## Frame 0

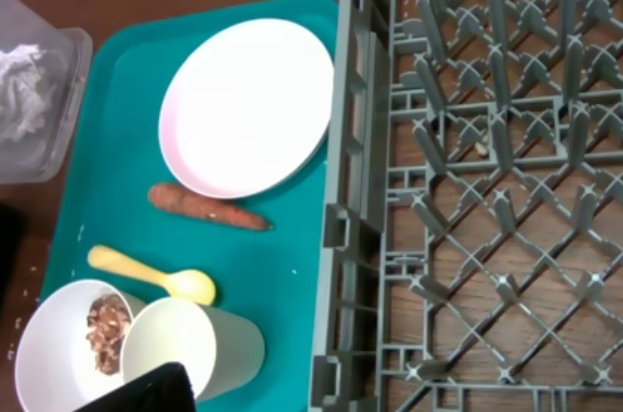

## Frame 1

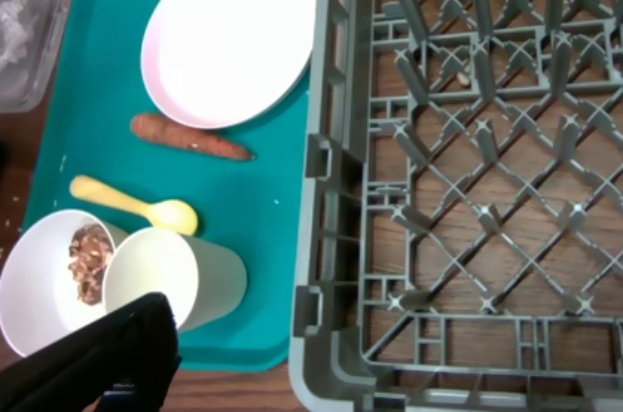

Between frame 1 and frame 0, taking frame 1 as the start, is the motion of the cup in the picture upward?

no

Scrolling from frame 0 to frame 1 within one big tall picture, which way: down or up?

down

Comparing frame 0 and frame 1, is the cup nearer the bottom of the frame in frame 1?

no

